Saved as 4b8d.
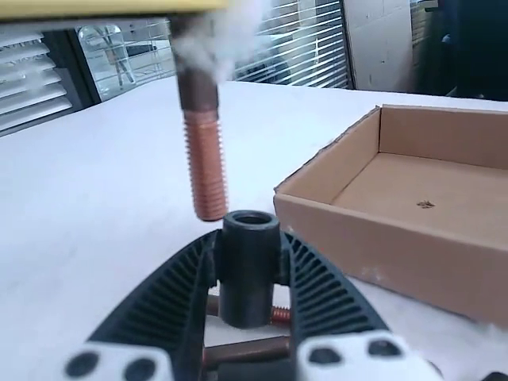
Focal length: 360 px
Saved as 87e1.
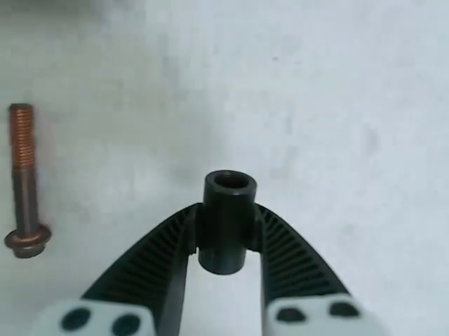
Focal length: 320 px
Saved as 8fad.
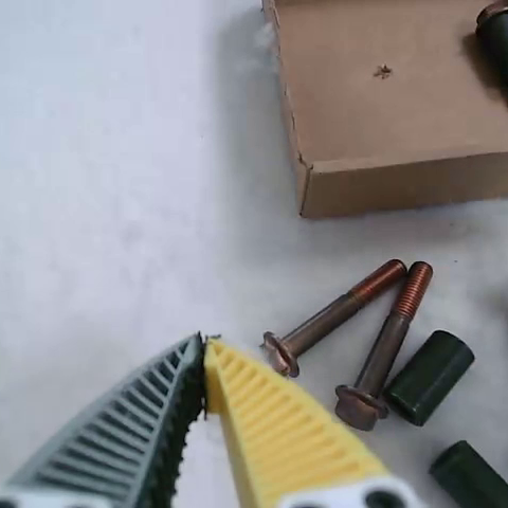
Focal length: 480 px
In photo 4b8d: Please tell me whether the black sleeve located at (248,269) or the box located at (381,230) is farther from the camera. Given the black sleeve located at (248,269) and the box located at (381,230), the farther one from the lens is the box.
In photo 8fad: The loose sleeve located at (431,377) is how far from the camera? The camera is separated from the loose sleeve located at (431,377) by 18.0 cm.
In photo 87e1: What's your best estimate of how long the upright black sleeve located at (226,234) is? At its longest, the upright black sleeve located at (226,234) measures roughly 4.0 cm.
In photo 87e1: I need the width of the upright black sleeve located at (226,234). A grasp on the upright black sleeve located at (226,234) requires a jaw opening of about 2.1 cm.
